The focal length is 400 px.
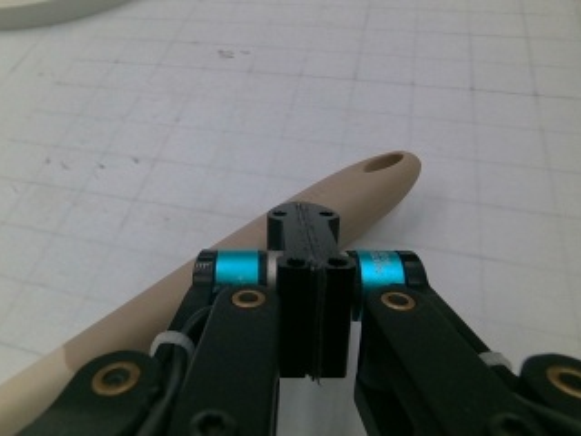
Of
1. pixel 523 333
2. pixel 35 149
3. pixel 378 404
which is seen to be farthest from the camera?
pixel 35 149

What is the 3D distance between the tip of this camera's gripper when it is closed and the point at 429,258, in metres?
0.044

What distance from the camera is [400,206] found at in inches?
5.33

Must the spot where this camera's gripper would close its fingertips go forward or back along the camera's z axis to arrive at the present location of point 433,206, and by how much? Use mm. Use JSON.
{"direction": "forward", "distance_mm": 23}

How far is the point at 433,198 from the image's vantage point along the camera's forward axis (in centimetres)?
13.9

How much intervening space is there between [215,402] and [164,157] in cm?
12.6

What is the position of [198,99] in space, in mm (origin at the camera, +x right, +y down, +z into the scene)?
(-41, -53, 174)

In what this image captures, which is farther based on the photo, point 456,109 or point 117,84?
point 117,84

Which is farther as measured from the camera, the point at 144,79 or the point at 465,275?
the point at 144,79

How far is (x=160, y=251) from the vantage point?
132 mm

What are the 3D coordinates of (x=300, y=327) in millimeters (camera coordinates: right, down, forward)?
(2, 21, 76)

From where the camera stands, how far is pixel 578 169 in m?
0.143

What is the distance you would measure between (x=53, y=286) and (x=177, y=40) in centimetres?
13.8

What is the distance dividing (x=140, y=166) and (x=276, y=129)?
5.7 centimetres

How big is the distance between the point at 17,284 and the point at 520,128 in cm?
19.0

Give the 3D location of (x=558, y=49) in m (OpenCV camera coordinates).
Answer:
(0.116, -0.073, 0.179)

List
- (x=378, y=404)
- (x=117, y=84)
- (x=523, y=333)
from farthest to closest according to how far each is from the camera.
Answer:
(x=117, y=84) → (x=523, y=333) → (x=378, y=404)

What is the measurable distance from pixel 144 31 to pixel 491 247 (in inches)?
7.71

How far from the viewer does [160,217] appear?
0.140 m

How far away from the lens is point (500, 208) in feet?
0.446

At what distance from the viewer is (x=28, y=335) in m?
0.117

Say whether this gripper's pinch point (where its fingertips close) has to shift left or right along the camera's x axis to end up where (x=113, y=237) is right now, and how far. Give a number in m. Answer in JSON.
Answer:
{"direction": "left", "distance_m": 0.064}

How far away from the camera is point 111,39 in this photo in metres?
0.205

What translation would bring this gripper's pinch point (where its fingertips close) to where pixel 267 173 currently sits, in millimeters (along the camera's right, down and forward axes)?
(-10, -24, 35)

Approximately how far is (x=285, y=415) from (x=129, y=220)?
3.33 inches

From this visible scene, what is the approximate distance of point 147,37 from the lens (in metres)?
0.203
